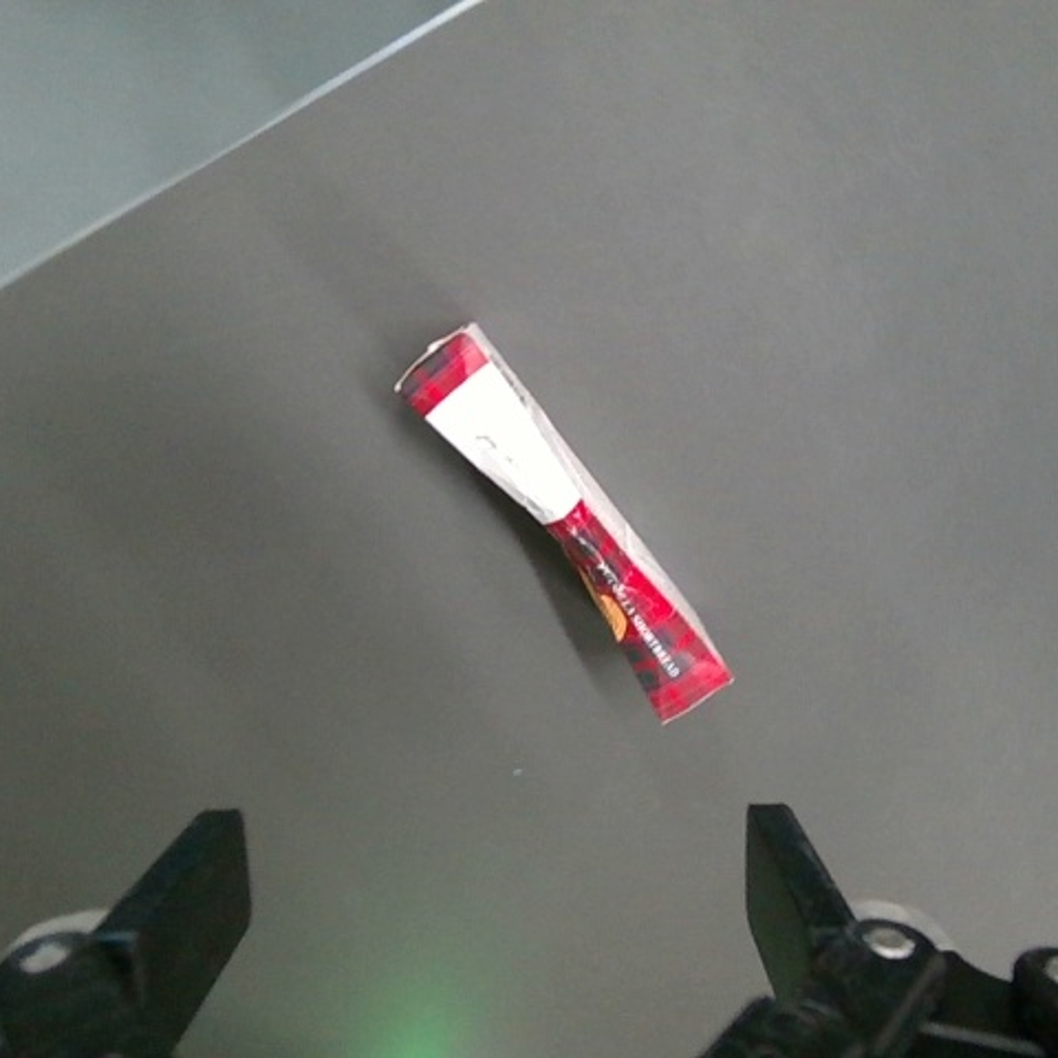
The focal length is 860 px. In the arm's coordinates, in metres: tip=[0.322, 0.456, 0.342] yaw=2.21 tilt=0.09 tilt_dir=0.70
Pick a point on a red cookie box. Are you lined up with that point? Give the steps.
Red cookie box: pixel (563, 523)
Spot straight below the gripper: (524, 482)
Offset right in the image ~ 0.020 m
Offset up in the image ~ 0.001 m
Image right, in the arm's axes = (cos(yaw), sin(yaw)) = (cos(2.21), sin(2.21)) = (-0.597, 0.803)
Image up, in the arm's axes = (-sin(yaw), cos(yaw)) = (-0.803, -0.597)
Move = offset right * image right + offset up * image up = 0.020 * (-0.597, 0.803) + 0.001 * (-0.803, -0.597) = (-0.013, 0.015) m
New position = tip + move = (0.322, 0.456) + (-0.013, 0.015) = (0.309, 0.471) m
Distance to move = sqrt((-0.013)**2 + 0.015**2) = 0.01985 m
Lined up (within 0.02 m)? 0.01985 < 0.02, so yes
